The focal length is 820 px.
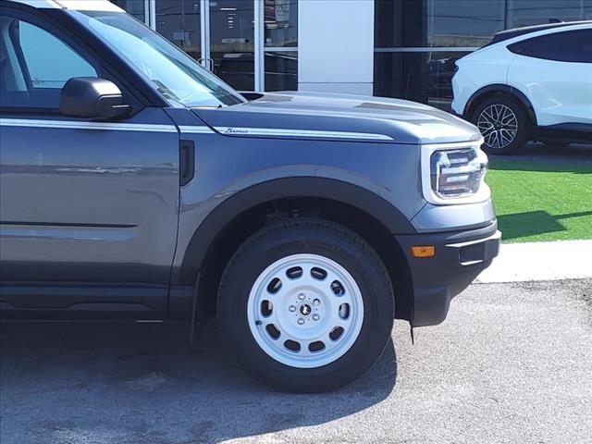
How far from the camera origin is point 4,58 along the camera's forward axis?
4121 millimetres

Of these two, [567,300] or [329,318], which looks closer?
[329,318]

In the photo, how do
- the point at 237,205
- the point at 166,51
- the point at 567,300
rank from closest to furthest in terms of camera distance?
the point at 237,205, the point at 166,51, the point at 567,300

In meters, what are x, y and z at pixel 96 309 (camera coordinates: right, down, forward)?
(-0.98, 0.43, 4.07)

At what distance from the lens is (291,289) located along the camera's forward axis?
4.05 meters

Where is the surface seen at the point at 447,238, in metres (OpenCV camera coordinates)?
(0.73, 0.08, 3.97)

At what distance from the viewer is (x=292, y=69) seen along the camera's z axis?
14703mm

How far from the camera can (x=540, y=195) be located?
8.64 m

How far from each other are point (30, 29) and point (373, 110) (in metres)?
1.80

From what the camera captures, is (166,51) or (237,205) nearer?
(237,205)

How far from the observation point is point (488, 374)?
14.5ft

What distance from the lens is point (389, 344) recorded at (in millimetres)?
4824

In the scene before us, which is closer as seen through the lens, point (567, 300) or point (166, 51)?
point (166, 51)

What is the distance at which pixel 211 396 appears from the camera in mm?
4152

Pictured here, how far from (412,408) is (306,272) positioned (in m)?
0.83

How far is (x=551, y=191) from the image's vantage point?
887cm

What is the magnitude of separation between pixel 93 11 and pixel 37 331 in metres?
2.00

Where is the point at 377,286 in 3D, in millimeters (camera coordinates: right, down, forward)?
(397, 312, 4000)

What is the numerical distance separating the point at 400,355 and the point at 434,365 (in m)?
0.22

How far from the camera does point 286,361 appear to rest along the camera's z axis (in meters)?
4.10

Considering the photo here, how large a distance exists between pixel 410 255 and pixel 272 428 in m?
1.04

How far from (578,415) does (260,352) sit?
155 centimetres

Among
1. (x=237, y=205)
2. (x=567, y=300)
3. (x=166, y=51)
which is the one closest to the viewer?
(x=237, y=205)
